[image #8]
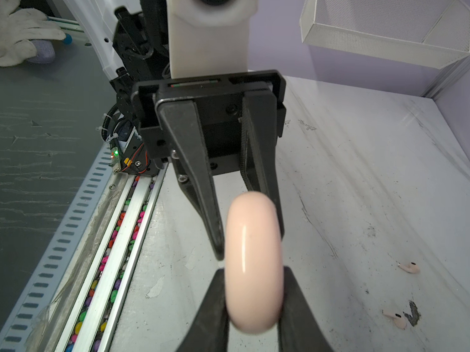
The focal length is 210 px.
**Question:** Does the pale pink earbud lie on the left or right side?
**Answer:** right

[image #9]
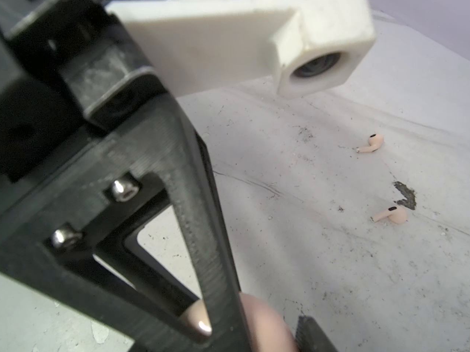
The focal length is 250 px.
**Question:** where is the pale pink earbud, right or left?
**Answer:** right

